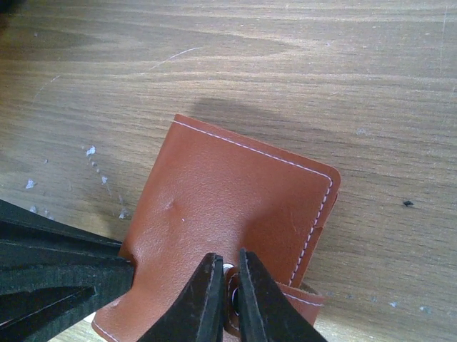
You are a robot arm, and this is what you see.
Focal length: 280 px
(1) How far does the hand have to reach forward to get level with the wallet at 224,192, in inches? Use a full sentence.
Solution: To be level with the wallet at 224,192, the gripper must still advance 0.9 inches.
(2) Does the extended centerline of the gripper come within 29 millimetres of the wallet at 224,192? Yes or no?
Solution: yes
